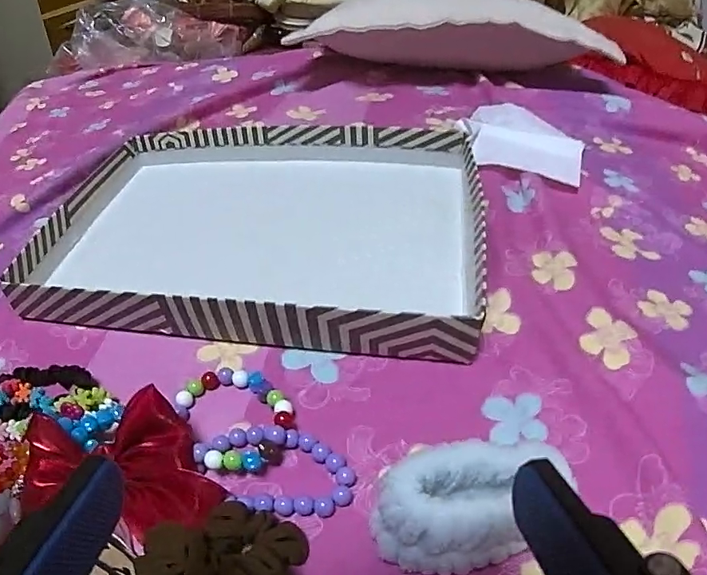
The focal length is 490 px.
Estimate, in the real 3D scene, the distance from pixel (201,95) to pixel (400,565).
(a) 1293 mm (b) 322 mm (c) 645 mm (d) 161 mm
(c)
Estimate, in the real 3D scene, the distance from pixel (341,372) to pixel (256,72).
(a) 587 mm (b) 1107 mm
(a)
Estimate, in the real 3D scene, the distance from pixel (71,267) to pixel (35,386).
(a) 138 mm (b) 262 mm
(a)
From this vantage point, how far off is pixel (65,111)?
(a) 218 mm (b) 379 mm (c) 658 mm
(c)
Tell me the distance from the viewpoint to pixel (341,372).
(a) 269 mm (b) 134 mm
(a)
